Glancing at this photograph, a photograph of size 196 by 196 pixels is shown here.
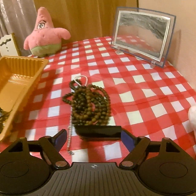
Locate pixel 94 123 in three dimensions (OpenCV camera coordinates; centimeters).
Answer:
(-0.7, 4.5, 19.6)

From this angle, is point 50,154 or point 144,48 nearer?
point 50,154

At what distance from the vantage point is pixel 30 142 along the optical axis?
76mm

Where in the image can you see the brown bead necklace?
(90, 102)

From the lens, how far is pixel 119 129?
6.63 inches

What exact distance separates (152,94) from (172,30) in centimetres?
20.2

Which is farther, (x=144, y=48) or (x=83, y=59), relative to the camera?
(x=83, y=59)

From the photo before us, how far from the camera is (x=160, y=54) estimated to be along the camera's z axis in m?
0.28

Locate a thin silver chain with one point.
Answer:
(70, 131)

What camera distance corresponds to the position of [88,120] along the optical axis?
0.648 ft

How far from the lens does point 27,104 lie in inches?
10.33

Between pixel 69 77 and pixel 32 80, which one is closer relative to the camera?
pixel 32 80

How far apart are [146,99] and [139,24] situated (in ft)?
0.82

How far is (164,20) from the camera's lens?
22.4 centimetres

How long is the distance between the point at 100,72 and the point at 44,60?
0.581 feet

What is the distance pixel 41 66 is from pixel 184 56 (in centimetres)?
45.0

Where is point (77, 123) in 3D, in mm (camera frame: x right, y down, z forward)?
(-37, 46, 200)

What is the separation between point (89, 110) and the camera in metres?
0.20

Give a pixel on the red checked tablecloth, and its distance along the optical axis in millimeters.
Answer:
(147, 93), 239 millimeters

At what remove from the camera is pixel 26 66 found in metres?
0.32
